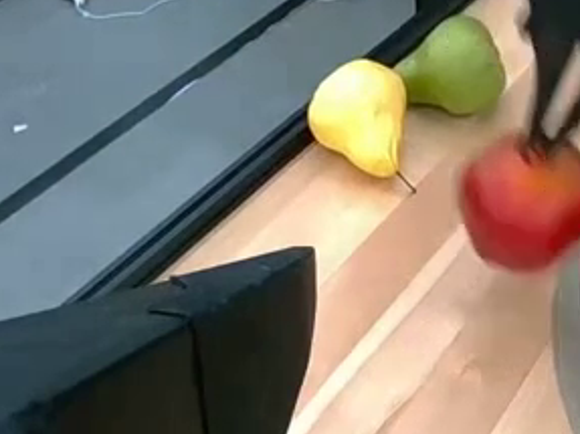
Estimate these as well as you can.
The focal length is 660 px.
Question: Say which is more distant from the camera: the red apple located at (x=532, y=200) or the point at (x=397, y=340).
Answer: point at (x=397, y=340)

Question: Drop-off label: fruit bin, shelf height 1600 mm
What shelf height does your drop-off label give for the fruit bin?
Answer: 1600 mm

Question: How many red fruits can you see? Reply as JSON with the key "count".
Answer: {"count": 1}

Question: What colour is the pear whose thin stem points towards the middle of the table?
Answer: Yellow

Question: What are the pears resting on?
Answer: The pears are resting on a light wooden surface.

